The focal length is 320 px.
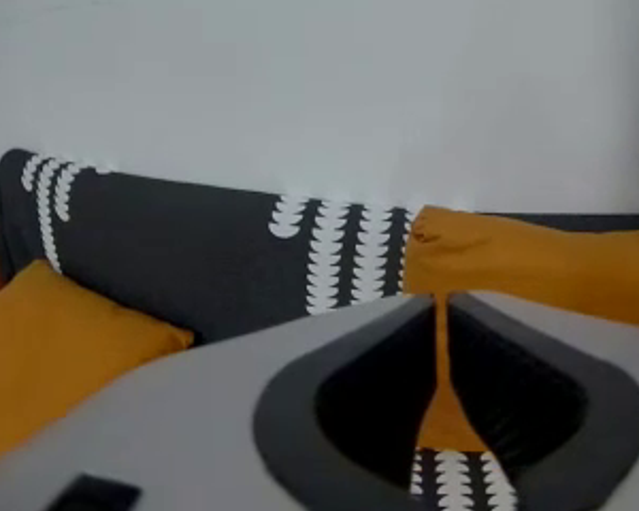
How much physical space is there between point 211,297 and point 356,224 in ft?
0.851

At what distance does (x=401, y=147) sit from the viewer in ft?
1.367

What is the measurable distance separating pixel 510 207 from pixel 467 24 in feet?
0.947

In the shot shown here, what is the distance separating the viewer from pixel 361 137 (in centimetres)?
42.1

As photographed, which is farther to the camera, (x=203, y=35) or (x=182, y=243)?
(x=182, y=243)

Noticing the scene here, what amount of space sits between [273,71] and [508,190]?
0.386m

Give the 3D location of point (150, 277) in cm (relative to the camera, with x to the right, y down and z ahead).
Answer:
(-28.0, 4.8, 55.9)

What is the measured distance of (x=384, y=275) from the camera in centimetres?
46.6

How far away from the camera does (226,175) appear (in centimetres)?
51.3

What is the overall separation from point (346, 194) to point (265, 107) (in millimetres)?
174

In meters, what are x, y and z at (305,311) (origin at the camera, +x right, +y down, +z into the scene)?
(-0.021, 0.085, 0.515)

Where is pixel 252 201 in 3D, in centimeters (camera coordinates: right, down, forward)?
(-10.2, -7.8, 49.7)

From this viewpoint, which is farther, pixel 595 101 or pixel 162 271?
pixel 162 271

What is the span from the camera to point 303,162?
46.7 cm

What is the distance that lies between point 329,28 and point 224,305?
0.437 metres

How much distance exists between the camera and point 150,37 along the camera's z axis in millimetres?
400

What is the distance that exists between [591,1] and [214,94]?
553mm

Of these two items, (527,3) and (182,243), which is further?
(182,243)

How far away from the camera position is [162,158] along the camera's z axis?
0.524 m

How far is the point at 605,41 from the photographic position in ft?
0.798

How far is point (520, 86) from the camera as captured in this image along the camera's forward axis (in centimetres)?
32.0
